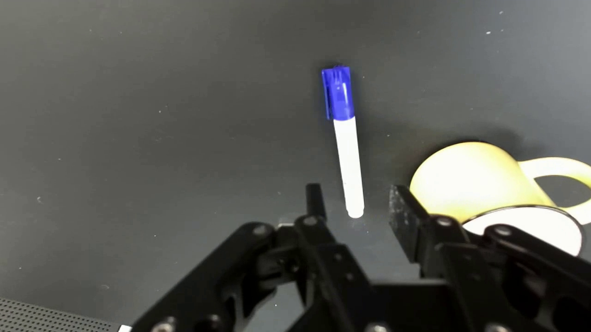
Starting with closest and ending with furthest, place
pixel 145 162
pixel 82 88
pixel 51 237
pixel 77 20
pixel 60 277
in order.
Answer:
pixel 77 20
pixel 82 88
pixel 145 162
pixel 51 237
pixel 60 277

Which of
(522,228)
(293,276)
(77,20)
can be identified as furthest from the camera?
(77,20)

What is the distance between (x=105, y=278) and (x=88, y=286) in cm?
3.3

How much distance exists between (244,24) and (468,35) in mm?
150

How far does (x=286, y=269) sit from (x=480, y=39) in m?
0.207

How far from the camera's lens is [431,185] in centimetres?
25.8

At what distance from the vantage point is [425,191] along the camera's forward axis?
10.35 inches

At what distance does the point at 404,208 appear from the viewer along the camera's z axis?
0.150 meters

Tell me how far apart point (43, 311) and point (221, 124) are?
0.390m

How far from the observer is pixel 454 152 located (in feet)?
0.863

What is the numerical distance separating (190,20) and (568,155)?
12.23 inches

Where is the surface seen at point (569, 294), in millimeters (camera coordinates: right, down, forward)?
(77, 36, 95)

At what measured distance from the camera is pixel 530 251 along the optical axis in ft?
0.351

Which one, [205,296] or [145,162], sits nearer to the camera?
[205,296]

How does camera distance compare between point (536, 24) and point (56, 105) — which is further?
point (56, 105)

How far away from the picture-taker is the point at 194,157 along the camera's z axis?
11.50 inches

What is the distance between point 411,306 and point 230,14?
0.208 m

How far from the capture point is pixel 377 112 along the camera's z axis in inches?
10.29

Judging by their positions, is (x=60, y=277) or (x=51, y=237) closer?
(x=51, y=237)

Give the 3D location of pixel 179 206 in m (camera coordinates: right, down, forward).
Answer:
(-0.113, 0.037, 0.327)

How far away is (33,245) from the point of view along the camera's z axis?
0.370 m

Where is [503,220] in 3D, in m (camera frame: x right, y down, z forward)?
(0.125, 0.032, 0.207)

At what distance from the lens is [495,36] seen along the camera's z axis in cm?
22.6
